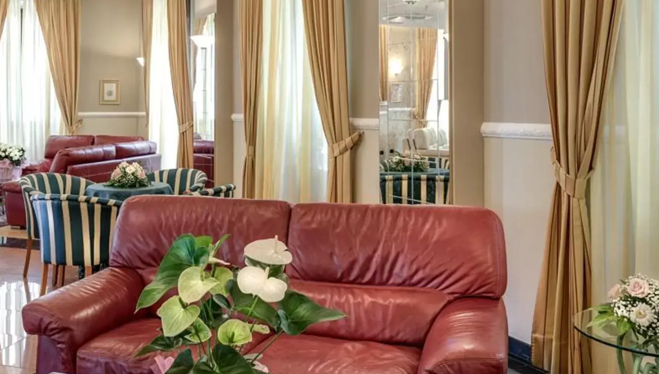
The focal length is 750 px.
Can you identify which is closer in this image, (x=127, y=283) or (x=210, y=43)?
(x=127, y=283)

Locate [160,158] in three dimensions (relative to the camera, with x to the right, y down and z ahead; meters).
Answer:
(-2.42, -0.41, 10.51)

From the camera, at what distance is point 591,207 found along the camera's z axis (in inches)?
149

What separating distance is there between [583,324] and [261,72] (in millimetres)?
4706

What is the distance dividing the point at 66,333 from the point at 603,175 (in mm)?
2548

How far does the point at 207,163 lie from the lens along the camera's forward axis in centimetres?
907

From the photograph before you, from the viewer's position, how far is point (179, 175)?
21.5 feet

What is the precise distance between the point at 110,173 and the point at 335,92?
161 inches

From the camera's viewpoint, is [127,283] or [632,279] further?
[127,283]

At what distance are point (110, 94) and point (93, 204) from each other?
7941 mm

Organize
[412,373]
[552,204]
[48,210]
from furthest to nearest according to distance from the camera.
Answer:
[48,210] → [552,204] → [412,373]

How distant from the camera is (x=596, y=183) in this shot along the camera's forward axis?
12.3ft

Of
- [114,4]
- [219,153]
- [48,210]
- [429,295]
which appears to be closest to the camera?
[429,295]

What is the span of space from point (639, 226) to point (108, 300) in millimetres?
2380

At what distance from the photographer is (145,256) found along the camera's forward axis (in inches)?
140

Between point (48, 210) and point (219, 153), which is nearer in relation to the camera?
point (48, 210)

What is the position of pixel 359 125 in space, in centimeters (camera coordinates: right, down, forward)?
(22, -47, 580)

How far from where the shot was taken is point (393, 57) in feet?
16.9

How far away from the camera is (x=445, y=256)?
326 cm

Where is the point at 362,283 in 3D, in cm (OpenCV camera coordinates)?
(14, 42, 334)

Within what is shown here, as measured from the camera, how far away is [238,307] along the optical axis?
1709 millimetres

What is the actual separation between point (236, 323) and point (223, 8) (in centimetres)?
673

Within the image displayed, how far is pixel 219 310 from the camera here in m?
1.81
